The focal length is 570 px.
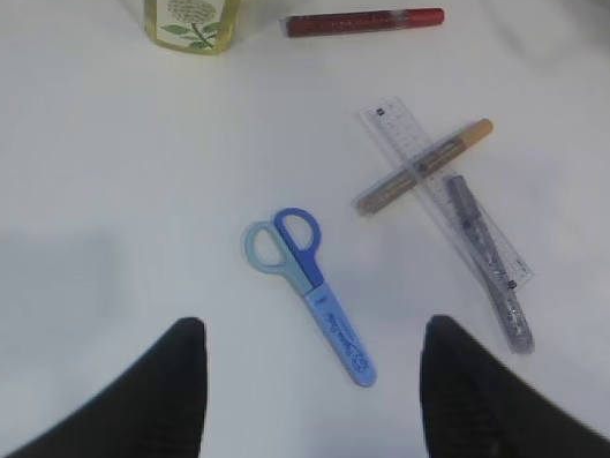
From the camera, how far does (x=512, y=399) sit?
0.282 feet

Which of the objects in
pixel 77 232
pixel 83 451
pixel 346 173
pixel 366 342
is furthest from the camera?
pixel 346 173

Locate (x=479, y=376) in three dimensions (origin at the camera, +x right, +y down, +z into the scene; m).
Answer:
(0.028, 0.024, 0.093)

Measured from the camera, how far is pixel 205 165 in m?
0.370

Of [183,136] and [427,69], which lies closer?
[183,136]

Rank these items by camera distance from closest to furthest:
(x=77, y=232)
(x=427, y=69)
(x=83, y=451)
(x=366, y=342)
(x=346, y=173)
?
(x=83, y=451) < (x=77, y=232) < (x=366, y=342) < (x=346, y=173) < (x=427, y=69)

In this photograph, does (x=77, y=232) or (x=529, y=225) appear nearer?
(x=77, y=232)

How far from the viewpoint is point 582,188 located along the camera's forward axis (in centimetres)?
44.5

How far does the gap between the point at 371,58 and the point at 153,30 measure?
0.528 ft

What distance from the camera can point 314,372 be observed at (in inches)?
13.85

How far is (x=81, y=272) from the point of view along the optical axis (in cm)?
33.2

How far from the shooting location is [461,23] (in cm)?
46.1

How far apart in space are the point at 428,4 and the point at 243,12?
0.509 ft

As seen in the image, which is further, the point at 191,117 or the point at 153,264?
the point at 191,117

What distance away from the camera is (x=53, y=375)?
1.029 ft

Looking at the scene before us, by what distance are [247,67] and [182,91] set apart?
0.165 feet

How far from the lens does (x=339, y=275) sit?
37.3cm

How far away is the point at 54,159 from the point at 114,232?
0.191 feet

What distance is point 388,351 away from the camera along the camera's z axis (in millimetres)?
368

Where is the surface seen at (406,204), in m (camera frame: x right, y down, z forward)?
(0.072, -0.017, 0.400)

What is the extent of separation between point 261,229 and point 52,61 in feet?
0.562

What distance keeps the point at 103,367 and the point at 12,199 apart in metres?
0.112

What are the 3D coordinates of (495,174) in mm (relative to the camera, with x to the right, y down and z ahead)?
(143, -41, 428)
